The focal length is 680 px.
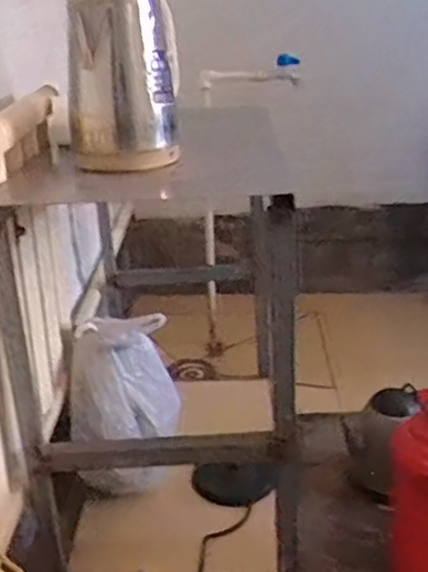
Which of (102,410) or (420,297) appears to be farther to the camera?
(420,297)

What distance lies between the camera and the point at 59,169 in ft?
3.781

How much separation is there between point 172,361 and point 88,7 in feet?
4.207

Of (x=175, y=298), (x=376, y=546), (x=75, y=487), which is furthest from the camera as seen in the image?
(x=175, y=298)

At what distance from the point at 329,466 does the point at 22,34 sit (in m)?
1.062

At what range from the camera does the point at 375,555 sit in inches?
50.19

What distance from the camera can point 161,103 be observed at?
36.74 inches

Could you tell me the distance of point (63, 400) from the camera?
48.12 inches

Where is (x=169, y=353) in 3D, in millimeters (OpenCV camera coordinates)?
(-133, 201, 2017)

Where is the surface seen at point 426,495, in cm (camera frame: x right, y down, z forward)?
(32.2, 31.7, 104.5)

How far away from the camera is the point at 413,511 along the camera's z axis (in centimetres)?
107.4

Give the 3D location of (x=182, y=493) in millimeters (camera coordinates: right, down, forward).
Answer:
(-58, 381, 1261)

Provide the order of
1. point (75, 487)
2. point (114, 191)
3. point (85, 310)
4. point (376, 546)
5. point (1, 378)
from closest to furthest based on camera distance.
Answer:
point (1, 378) → point (114, 191) → point (75, 487) → point (376, 546) → point (85, 310)

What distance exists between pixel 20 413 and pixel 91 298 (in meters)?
0.691

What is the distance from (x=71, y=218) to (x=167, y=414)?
539 millimetres

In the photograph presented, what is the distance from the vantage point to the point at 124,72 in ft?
3.050

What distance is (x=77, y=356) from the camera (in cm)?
120.7

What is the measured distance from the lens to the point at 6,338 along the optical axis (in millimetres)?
884

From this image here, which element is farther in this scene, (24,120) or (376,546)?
(376,546)

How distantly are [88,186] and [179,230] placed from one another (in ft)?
3.838

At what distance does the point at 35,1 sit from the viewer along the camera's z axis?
4.407 feet

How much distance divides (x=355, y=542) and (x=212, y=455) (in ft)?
1.640

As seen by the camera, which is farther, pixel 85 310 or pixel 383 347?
pixel 383 347
